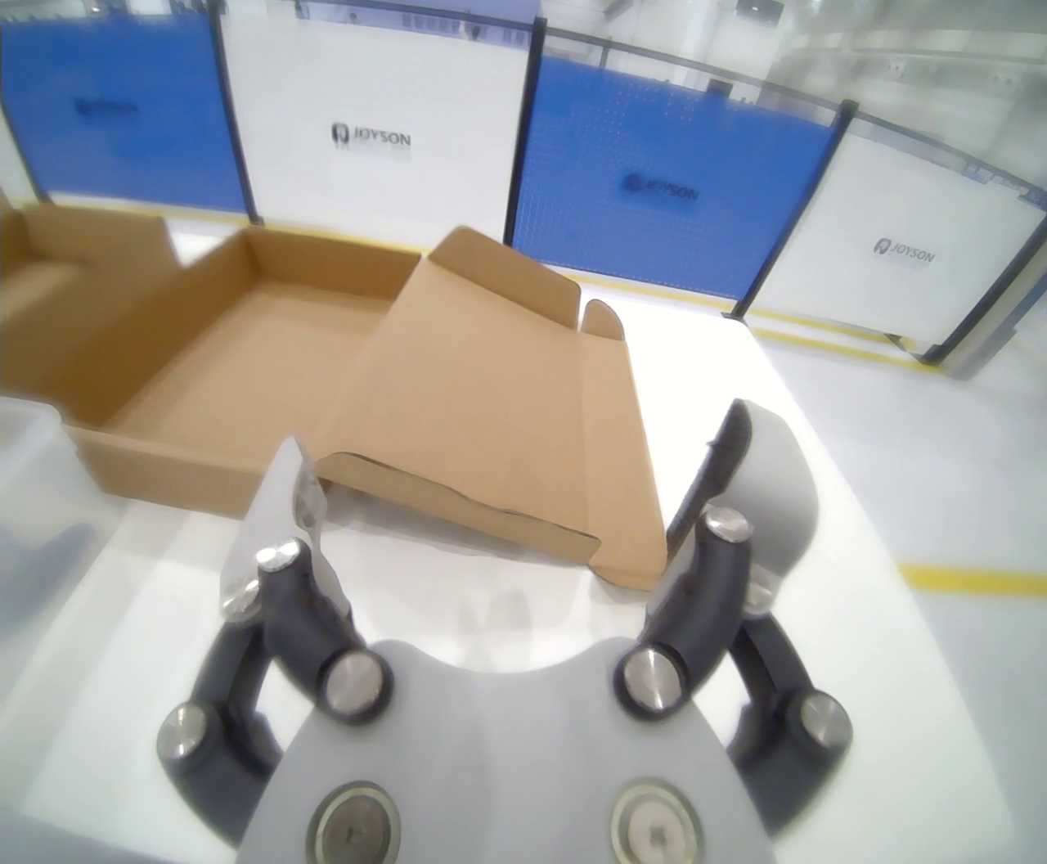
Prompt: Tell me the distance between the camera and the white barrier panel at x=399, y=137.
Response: 191.2 centimetres

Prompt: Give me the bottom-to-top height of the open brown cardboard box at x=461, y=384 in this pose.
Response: 8.6 centimetres

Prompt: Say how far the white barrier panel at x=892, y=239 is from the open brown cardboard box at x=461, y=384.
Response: 304.6 centimetres

